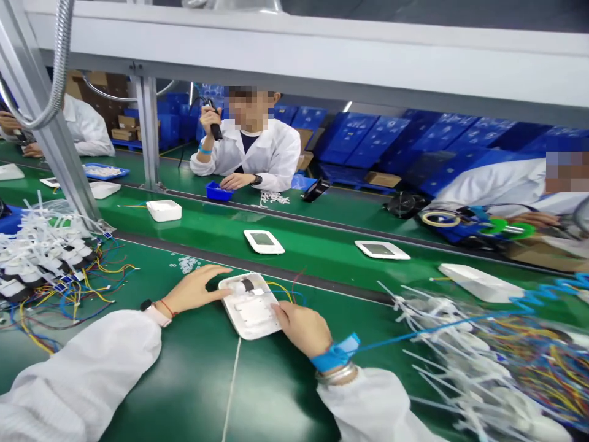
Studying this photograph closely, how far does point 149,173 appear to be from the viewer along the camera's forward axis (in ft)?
1.889

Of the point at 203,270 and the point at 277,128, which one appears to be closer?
the point at 203,270

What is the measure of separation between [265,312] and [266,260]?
0.197 m

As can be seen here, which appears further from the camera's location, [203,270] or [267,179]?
[267,179]

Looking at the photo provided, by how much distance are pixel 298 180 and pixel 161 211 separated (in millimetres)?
1311

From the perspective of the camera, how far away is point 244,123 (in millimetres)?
721

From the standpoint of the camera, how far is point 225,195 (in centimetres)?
69.6

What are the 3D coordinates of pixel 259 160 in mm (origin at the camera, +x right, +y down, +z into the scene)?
(-153, -384, 930)

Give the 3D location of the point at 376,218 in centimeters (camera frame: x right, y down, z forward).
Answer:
(37.5, -1.4, 123.3)

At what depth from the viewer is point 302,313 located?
0.349 metres

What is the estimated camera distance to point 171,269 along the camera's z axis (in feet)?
1.210

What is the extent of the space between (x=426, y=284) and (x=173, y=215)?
2.451 ft

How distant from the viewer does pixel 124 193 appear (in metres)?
0.578

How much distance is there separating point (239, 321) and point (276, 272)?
0.176 m

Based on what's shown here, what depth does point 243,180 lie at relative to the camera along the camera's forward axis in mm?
739

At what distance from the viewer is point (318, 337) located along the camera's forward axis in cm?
33.2

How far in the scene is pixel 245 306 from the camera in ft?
1.196

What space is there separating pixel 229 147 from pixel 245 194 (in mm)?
306

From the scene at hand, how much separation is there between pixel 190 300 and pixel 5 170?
3.293 feet

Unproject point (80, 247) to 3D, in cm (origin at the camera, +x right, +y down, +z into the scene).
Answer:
(-44.1, 8.0, 27.3)
